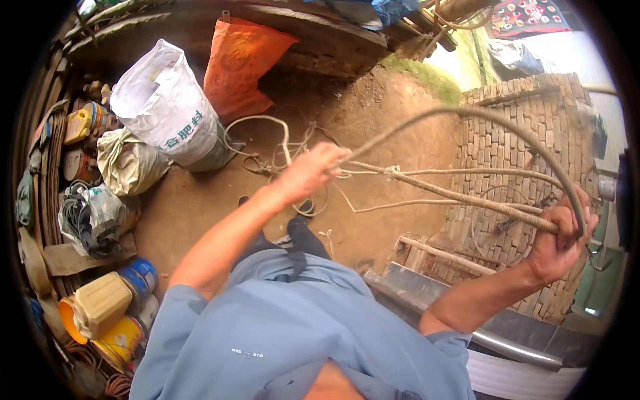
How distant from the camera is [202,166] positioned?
3.517 feet

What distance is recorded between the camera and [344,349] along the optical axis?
0.647 ft

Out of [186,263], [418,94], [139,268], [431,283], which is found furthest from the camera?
[418,94]

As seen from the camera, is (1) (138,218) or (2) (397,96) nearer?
(1) (138,218)

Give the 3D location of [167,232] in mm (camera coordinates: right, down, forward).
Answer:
(-1028, 209, 1070)

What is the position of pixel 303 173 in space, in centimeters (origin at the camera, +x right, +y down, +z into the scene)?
(-3.2, -4.9, 36.8)

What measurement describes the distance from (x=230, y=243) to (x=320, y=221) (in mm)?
1145

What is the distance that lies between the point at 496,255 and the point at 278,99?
201.0cm

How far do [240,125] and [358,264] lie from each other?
1.33 m

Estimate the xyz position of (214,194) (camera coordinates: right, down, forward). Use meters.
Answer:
(-0.683, -0.045, 1.191)

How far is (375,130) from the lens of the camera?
138.7 centimetres

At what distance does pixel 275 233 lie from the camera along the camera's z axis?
54.24 inches

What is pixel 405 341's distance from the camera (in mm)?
224

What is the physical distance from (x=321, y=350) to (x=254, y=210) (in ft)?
0.79

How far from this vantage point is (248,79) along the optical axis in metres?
0.87

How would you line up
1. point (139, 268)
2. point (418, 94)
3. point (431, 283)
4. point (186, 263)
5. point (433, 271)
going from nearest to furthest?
1. point (186, 263)
2. point (139, 268)
3. point (431, 283)
4. point (418, 94)
5. point (433, 271)

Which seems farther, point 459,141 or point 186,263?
point 459,141

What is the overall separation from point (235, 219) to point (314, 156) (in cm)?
18.6

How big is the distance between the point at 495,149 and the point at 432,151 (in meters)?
0.60

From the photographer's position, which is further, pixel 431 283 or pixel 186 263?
pixel 431 283

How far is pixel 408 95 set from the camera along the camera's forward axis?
1.45 m

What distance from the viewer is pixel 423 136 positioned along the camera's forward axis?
154.1cm

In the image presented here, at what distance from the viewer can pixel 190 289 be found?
23.0cm
